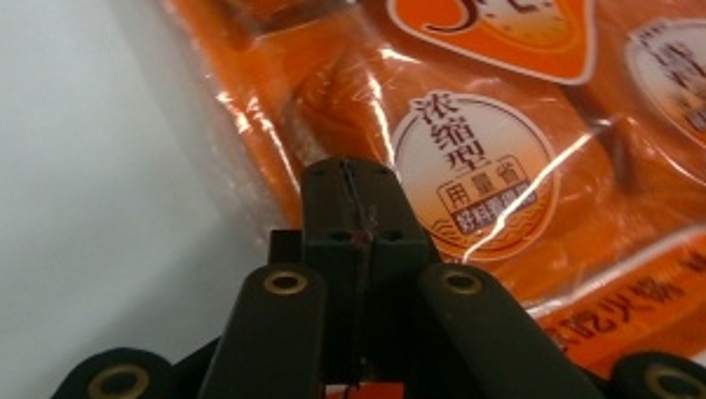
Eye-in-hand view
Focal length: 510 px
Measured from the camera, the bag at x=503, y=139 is 10 centimetres away.
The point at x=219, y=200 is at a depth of 10 centimetres.
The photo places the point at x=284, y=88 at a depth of 10 centimetres.
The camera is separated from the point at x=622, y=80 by 12 centimetres.
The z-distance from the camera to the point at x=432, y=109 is 10 centimetres.
